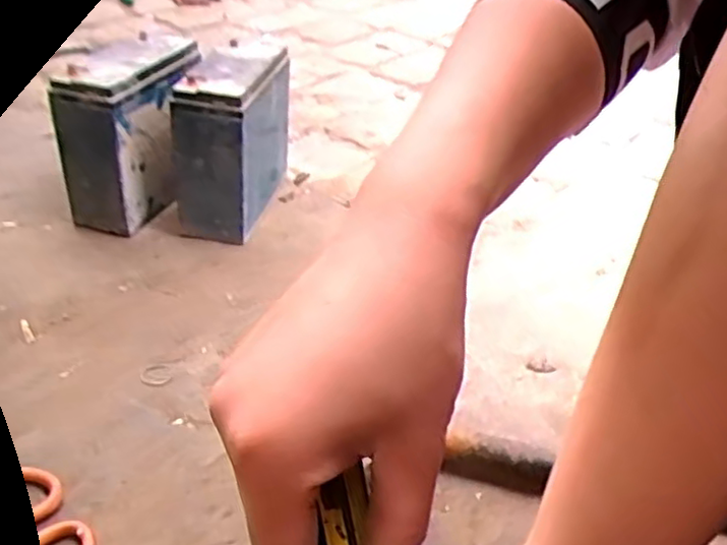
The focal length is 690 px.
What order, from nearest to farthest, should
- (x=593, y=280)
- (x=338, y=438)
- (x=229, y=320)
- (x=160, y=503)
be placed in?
(x=338, y=438), (x=160, y=503), (x=229, y=320), (x=593, y=280)

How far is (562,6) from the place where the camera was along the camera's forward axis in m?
0.274

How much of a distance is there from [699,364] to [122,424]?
0.429 meters

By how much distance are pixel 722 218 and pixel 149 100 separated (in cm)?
65.0

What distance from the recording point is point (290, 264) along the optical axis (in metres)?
0.764

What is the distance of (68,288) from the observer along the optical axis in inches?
26.91

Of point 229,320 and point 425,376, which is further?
point 229,320

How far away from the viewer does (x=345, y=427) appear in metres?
0.206

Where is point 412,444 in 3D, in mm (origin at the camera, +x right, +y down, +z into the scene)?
(16, 55, 221)

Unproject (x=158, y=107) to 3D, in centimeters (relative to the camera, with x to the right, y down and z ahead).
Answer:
(-23.1, -18.6, 77.7)

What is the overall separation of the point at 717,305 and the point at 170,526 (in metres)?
0.378

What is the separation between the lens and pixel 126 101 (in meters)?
0.725

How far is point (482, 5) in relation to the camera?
0.958 ft

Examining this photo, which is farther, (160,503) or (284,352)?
(160,503)

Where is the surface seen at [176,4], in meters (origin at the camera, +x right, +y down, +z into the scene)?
(-0.430, -0.616, 1.590)

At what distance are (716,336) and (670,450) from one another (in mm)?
52

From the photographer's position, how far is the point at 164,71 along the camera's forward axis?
2.514ft

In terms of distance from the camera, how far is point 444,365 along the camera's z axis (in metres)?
0.221

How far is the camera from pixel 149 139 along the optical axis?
777mm

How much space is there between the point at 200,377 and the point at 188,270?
6.82 inches

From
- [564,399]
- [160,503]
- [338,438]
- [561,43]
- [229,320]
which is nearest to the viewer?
[338,438]

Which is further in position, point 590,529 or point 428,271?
point 590,529

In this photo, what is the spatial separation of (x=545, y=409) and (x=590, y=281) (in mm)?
230
